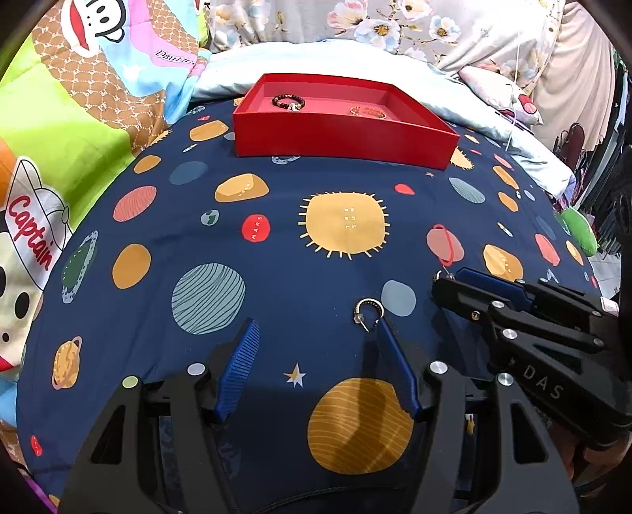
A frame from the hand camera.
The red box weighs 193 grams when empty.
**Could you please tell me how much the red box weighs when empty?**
193 grams

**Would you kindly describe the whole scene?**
A dark blue cushioned surface printed with suns, planets and stars fills most of the view, with an open red box holding jewelry on top of it. A gold-colored ring-shaped piece lies on the fabric near the blue-tipped jaws of a black gripper, and another black gripping tool reaches in from the right. Colorful cartoon fabric is on the left, and floral and pale blue bedding is in the background.

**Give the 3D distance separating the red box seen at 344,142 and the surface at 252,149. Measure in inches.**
3.6 in.

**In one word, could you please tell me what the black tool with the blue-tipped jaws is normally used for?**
Gripping

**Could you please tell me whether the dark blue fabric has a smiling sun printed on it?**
Yes, a smiling yellow sun is printed on the dark blue fabric.

